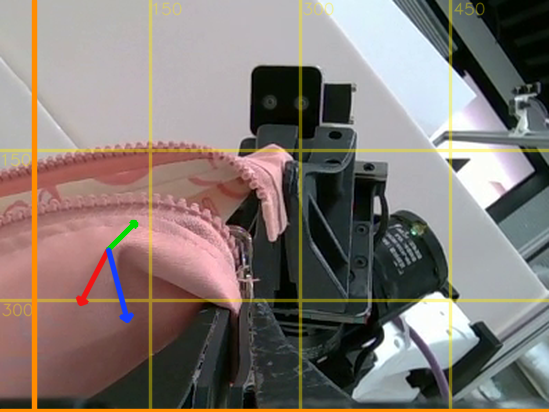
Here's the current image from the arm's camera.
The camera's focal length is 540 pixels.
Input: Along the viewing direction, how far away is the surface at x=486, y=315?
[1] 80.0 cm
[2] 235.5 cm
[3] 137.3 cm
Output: 1
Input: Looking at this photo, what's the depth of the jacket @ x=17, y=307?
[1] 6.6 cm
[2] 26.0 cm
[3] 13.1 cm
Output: 3
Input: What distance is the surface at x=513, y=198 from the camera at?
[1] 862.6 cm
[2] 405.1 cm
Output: 2
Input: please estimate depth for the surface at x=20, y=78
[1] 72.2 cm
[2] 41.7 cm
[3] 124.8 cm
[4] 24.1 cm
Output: 1
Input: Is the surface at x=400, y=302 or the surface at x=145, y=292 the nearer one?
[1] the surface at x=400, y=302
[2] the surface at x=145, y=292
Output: 2
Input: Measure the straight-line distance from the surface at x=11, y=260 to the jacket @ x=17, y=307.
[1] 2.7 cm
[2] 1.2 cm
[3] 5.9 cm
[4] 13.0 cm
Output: 2
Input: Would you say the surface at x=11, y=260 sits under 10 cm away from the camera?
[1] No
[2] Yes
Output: 1
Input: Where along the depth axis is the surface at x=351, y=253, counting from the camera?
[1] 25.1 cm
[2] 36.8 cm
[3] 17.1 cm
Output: 1
